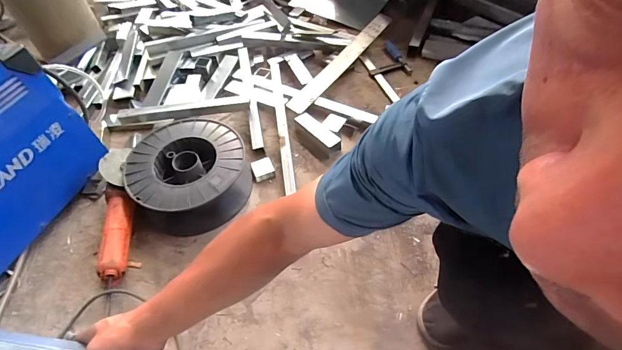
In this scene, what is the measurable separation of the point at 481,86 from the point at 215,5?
1366mm

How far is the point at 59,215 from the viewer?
874mm

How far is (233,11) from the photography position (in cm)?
136.3

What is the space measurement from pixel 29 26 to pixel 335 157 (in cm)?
117.9

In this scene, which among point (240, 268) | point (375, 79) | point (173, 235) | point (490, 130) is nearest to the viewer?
point (490, 130)

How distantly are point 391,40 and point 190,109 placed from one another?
0.710 m

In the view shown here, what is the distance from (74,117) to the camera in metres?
0.830

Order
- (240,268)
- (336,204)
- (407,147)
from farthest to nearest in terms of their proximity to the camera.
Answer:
(240,268) → (336,204) → (407,147)

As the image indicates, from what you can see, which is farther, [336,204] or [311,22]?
[311,22]

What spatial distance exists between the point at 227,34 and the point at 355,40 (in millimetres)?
433

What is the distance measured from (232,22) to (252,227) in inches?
43.17

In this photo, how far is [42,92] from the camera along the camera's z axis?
75.4 centimetres

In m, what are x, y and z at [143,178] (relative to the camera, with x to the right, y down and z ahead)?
(-0.362, 0.007, 0.781)

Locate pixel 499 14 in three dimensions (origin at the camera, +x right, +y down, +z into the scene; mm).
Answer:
(650, -555, 1251)

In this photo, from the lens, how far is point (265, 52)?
1.197m

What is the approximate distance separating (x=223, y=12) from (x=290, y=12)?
9.76 inches

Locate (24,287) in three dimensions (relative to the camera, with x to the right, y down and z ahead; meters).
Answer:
(-0.599, 0.236, 0.758)

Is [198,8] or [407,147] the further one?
[198,8]

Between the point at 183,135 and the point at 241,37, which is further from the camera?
the point at 241,37

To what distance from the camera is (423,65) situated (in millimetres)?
1160

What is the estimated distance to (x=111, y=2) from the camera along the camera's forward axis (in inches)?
56.91

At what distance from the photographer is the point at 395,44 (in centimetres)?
122.2

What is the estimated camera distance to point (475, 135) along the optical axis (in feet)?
0.761
